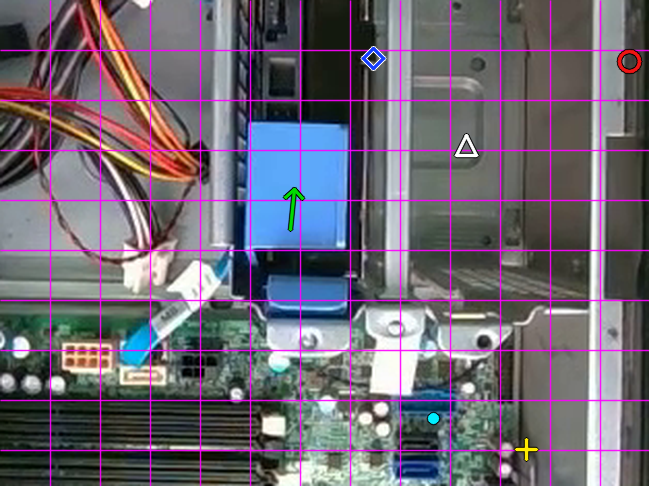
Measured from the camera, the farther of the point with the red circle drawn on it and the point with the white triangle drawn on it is the point with the white triangle drawn on it.
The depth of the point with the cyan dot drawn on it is 31.0 cm.
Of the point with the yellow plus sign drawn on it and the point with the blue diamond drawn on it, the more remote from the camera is the point with the yellow plus sign drawn on it.
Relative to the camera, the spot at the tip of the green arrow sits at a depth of 16.9 cm.
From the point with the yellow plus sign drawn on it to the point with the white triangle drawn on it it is 11.7 cm.
